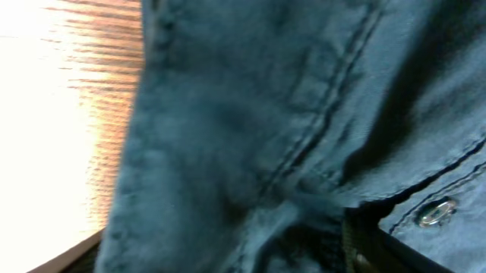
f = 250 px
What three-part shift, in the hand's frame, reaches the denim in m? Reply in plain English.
0.020 metres right, 0.047 metres up and 0.002 metres back from the fingertips.
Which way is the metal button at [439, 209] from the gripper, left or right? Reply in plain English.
From what I can see, right.
